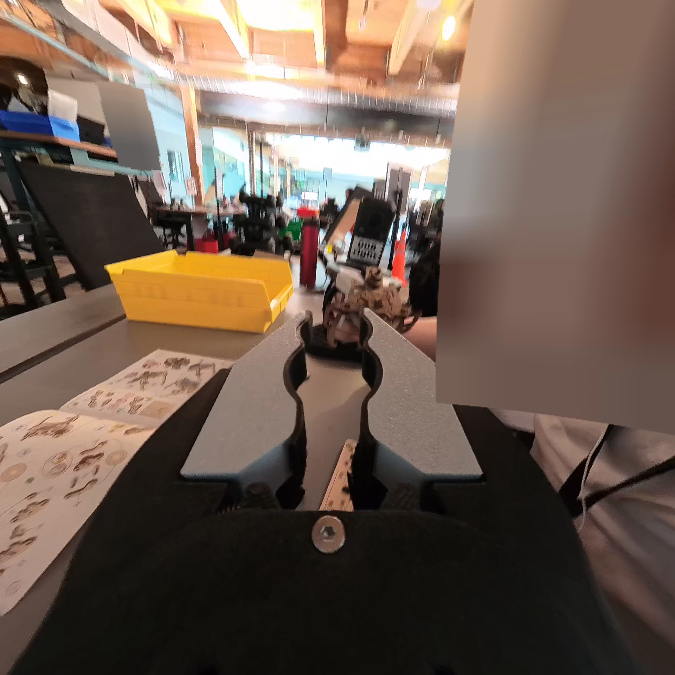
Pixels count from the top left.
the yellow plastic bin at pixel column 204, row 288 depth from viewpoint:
49.8 cm.
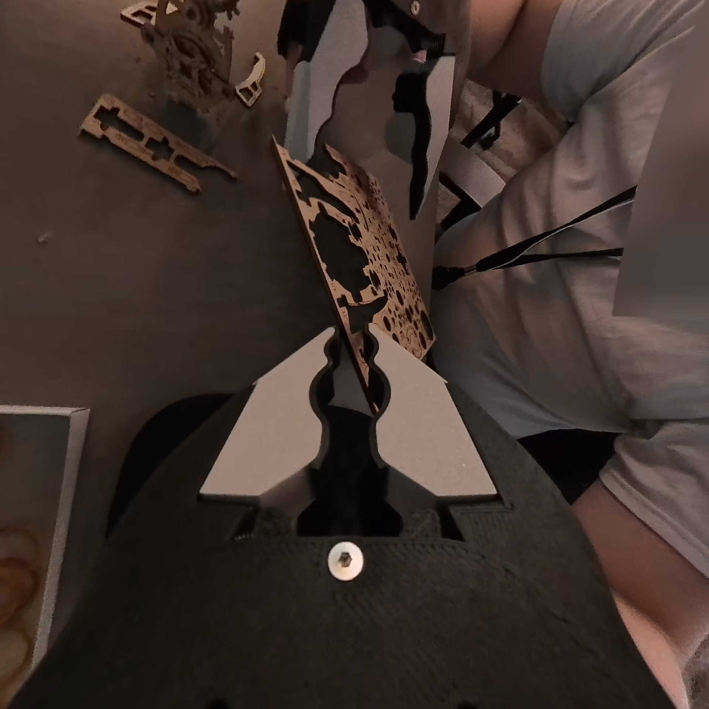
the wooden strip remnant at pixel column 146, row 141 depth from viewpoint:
19.1 cm.
